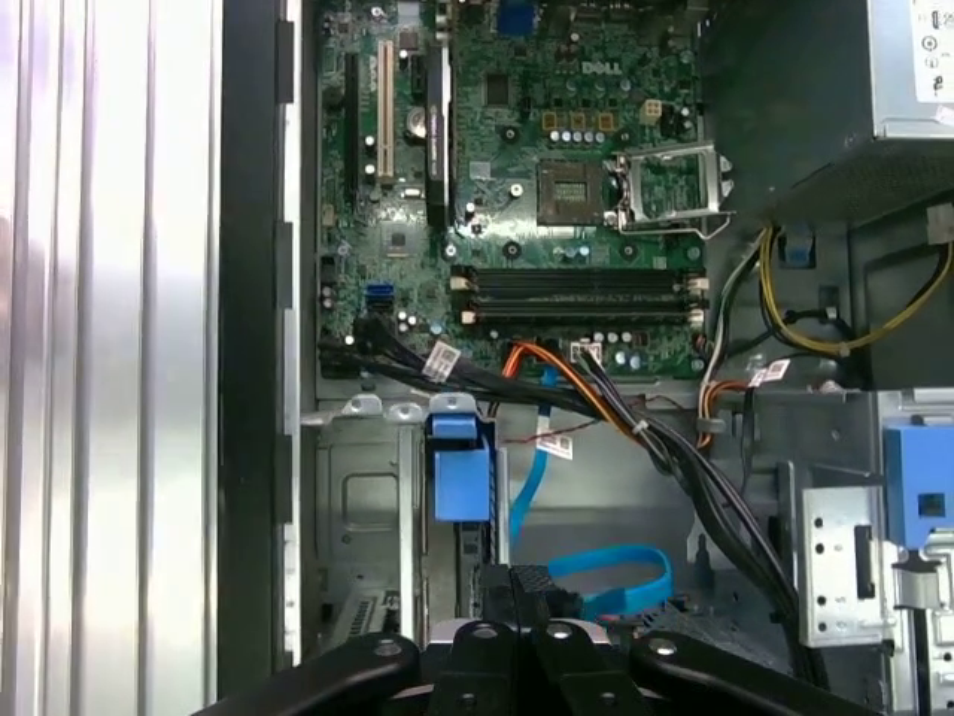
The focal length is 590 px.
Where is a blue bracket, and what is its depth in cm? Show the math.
Position in the image: (462, 470)
Edges: (459, 415), (465, 521)
Apparent size = sqrt((465 - 459)**2 + (521 - 415)**2) = 106 px
True size ~ 4.0 cm
Distance = focal length * true size / apparent size = 590 * 4.0 / 106 = 22.3 cm
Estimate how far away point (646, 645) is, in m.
0.112
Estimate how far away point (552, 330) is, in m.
0.365
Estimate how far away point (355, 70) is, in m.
0.366
